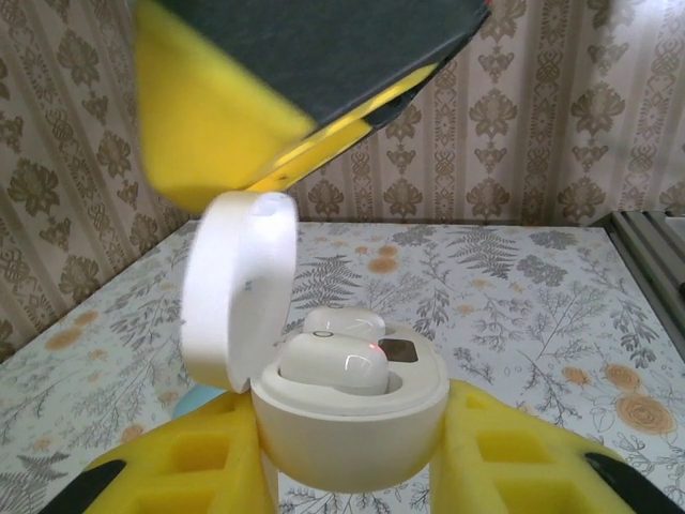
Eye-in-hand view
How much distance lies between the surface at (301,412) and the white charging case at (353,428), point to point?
0.9 centimeters
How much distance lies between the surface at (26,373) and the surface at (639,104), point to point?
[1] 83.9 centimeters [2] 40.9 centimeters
1
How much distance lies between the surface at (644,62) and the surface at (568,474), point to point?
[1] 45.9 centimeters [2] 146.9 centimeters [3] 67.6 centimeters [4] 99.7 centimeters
3
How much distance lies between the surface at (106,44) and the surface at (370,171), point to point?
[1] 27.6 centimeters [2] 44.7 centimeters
2
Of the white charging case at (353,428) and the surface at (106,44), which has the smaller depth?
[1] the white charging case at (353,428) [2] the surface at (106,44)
1
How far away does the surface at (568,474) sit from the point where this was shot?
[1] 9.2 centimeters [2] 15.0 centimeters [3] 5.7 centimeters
3
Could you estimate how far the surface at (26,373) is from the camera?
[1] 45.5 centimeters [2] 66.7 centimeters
1
